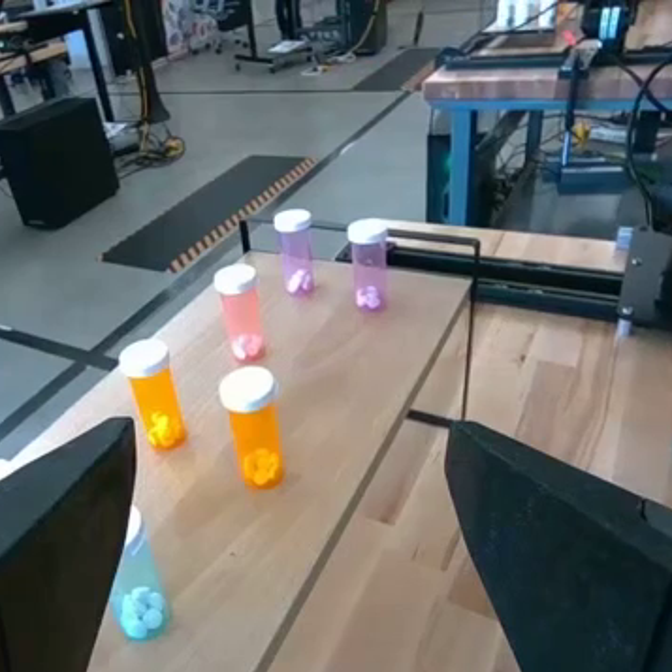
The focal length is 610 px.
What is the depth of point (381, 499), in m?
0.485
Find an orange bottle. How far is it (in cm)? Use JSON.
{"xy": [247, 386], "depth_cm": 28.9}
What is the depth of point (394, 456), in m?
0.522
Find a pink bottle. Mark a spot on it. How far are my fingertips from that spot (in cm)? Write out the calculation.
Where the fingertips would meet: pixel (305, 450), depth ~ 11.0 cm
Pink bottle: pixel (368, 228), depth ~ 41.4 cm
Forward = object depth - fingertip depth = 41.4 - 11.0 = 30.4 cm
Right of the fingertips ~ 7.1 cm
Down from the fingertips ~ -9.7 cm
Total distance = sqrt(forward**2 + right**2 + down**2) = sqrt(30.4**2 + 7.1**2 + (-9.7)**2) = 32.7 cm
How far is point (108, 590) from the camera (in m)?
0.090
